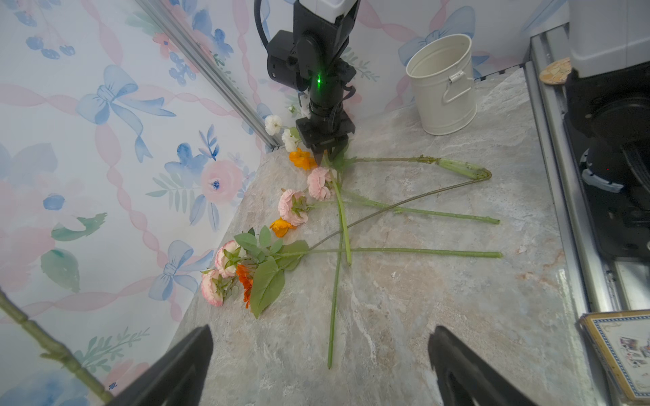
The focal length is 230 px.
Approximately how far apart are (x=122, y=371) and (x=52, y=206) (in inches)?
14.11

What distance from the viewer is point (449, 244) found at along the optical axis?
31.5cm

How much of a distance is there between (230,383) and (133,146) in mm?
540

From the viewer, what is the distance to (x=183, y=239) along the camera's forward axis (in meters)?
0.624

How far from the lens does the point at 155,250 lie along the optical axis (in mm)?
571

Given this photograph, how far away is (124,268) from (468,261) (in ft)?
2.241

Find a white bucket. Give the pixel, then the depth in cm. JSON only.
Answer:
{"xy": [442, 84], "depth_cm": 35.0}

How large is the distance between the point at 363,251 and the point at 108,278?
55.7 centimetres

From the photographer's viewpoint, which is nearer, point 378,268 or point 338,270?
point 378,268

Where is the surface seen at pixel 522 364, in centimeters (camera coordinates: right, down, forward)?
(19.8, 14.3, 22.2)

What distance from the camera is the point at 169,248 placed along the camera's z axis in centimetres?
59.4

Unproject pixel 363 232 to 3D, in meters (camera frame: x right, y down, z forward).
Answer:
(0.078, 0.041, 0.405)

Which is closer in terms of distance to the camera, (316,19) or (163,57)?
(316,19)

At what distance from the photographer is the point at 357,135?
22.37 inches

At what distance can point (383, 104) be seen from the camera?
0.619m

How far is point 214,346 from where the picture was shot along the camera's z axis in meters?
0.466

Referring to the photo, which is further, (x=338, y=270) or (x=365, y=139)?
(x=365, y=139)

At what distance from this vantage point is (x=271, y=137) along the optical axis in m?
0.842
